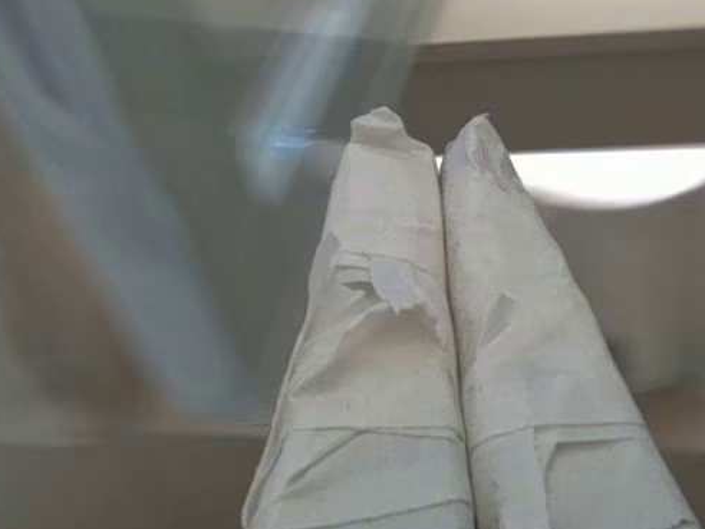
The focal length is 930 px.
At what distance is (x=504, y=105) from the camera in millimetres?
590

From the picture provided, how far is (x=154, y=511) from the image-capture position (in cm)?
117.4

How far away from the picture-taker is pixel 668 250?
79.5 cm

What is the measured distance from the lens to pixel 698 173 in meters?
0.769

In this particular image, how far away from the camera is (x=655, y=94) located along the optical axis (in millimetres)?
568

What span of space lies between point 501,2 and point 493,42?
3.7 cm

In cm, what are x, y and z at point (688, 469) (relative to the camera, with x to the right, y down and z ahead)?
(32.5, 19.7, 90.6)

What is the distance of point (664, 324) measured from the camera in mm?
839

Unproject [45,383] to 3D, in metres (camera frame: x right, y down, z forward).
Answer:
(-0.344, 0.131, 1.042)

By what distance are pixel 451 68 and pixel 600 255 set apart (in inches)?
11.93

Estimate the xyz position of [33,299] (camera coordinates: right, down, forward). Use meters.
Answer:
(-0.294, 0.032, 0.856)

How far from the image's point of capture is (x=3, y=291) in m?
0.999

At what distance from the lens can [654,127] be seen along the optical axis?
0.588m

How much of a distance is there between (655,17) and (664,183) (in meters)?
0.259

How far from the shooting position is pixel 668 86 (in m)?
0.563
